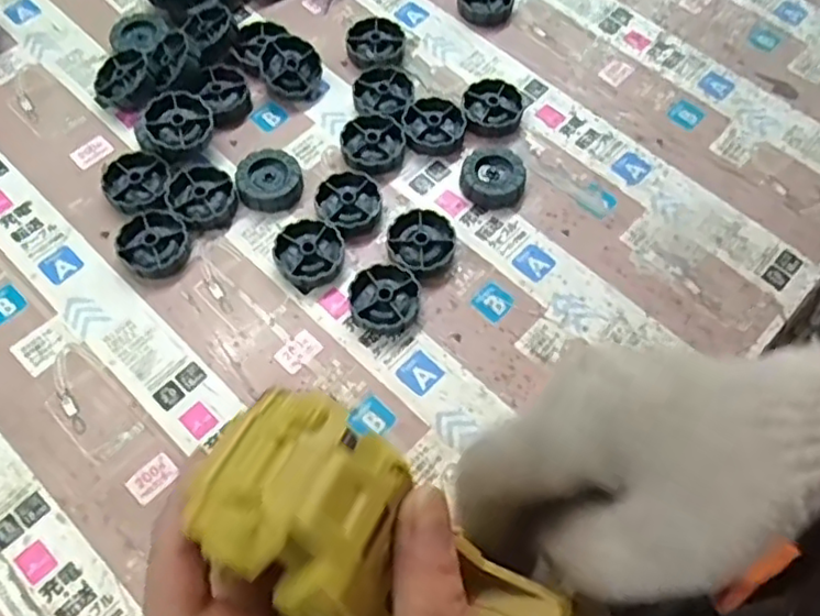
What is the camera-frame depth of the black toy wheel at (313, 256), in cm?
39.3
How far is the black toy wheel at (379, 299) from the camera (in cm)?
38.6
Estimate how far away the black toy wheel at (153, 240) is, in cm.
39.3
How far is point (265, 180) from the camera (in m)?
0.41
